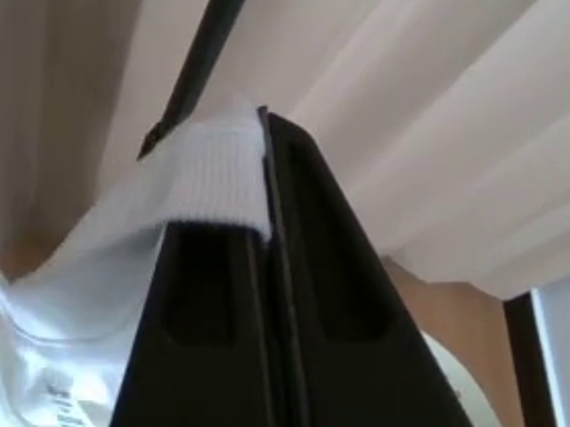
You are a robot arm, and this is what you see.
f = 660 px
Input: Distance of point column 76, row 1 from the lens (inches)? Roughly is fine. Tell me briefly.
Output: The estimated depth of point column 76, row 1 from the camera is 28 in.
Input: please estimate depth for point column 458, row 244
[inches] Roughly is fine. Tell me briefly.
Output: The estimated depth of point column 458, row 244 from the camera is 55 in.
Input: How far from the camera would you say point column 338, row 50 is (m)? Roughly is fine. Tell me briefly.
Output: The distance from the camera to point column 338, row 50 is 0.74 m.
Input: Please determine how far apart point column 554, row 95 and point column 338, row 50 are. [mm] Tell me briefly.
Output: A string stretched from point column 554, row 95 to point column 338, row 50 would measure 310 mm.
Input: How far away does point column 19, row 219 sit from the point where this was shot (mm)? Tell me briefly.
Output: Measured from the camera, point column 19, row 219 is 1234 mm away.
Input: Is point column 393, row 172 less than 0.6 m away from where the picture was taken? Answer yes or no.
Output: no
